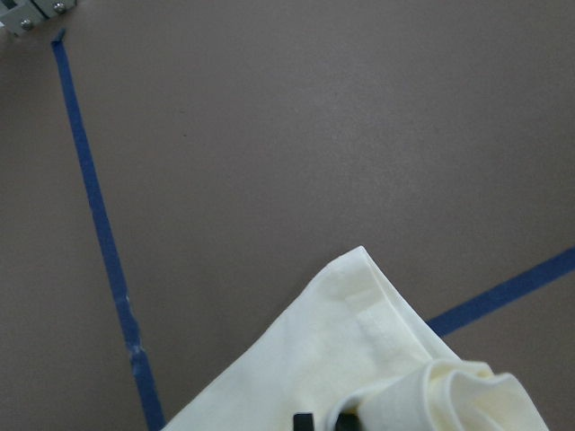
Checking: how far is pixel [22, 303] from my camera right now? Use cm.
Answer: 26.4 cm
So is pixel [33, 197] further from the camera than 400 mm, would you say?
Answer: no
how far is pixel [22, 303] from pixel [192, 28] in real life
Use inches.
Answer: 9.4 in
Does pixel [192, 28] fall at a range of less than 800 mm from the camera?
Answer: yes
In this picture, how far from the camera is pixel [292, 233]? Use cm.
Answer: 24.7 cm
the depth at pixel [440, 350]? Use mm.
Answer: 195 mm
